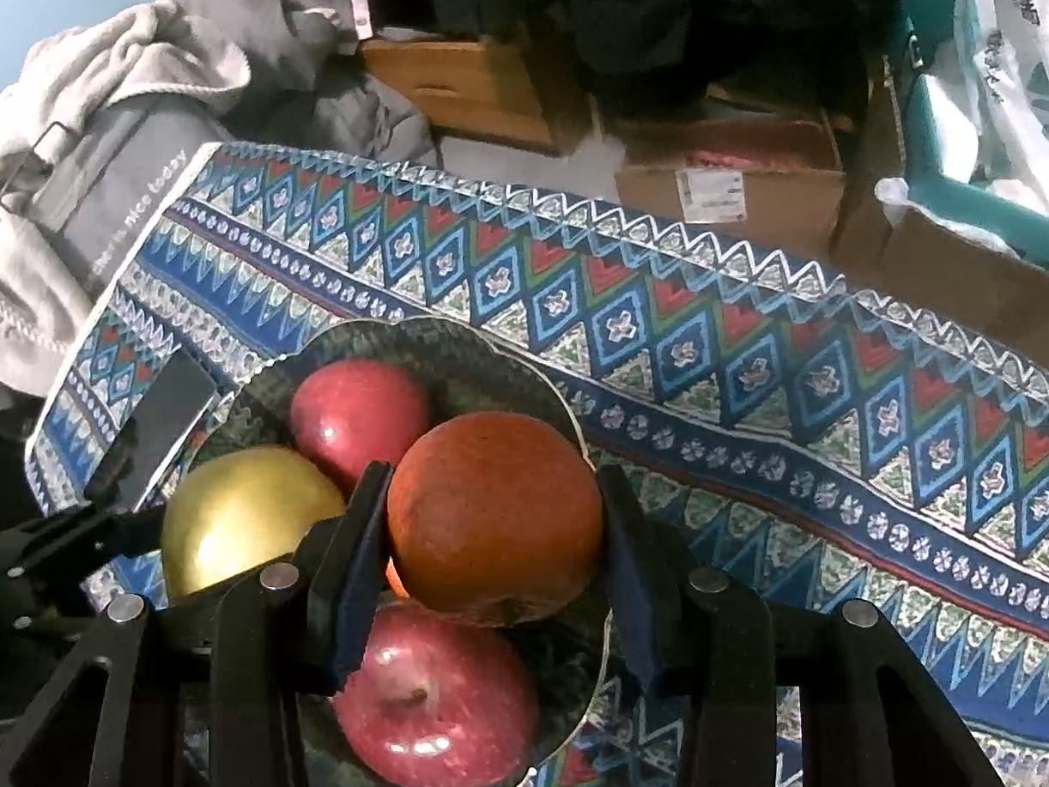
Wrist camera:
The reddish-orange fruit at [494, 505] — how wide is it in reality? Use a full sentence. A gripper closing on the reddish-orange fruit at [494, 505] needs an opening of about 4.1 centimeters.
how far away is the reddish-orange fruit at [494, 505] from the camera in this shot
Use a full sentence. In camera coordinates, the reddish-orange fruit at [494, 505] has a depth of 9.2 centimeters.
